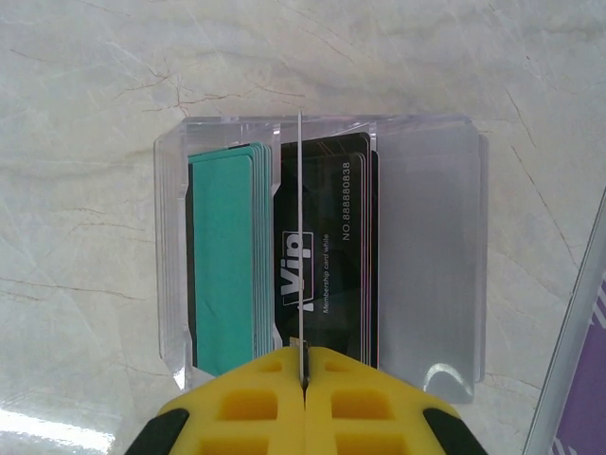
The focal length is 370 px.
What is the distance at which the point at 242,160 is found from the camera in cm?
13.1

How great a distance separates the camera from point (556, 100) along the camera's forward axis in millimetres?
205

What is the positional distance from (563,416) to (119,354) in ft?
0.824

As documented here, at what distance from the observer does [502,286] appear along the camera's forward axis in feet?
0.672

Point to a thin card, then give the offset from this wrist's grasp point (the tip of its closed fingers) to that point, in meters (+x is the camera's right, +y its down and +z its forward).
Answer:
(299, 237), offset (-0.001, -0.032, 0.034)

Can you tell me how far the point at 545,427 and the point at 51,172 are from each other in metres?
0.296

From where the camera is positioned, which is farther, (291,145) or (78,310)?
(78,310)

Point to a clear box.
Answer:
(426,245)

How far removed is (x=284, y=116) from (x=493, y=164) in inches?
4.56

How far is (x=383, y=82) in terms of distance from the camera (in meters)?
0.188

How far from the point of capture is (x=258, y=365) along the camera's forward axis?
79 mm

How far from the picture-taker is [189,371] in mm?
177

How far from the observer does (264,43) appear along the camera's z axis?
0.177 meters

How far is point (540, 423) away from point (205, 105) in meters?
0.254

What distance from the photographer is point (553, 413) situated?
216 millimetres

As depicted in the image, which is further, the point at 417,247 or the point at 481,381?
the point at 481,381

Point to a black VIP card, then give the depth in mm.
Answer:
[331,245], 131 mm

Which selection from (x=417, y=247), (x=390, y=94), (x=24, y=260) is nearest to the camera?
(x=417, y=247)

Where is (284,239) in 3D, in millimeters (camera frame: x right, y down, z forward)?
(-5, 4, 134)

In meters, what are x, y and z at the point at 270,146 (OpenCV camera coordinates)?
(-0.010, -0.029, 0.130)
